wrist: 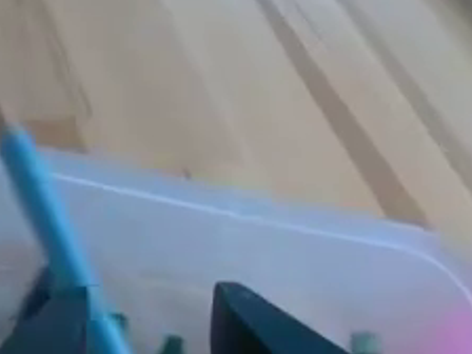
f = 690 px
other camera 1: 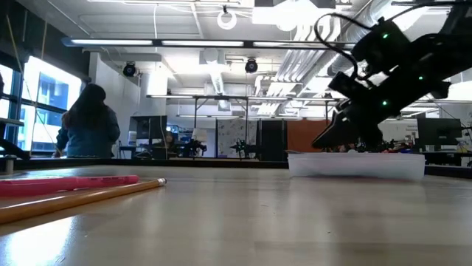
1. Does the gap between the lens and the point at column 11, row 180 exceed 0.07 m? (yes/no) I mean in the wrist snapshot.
Yes
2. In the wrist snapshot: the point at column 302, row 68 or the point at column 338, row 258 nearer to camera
The point at column 338, row 258
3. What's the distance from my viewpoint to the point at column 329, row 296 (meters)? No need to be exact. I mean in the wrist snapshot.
0.18 m
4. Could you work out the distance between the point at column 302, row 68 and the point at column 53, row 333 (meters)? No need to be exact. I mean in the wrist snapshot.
0.20 m
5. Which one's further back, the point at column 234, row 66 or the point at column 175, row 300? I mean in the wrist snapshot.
The point at column 234, row 66
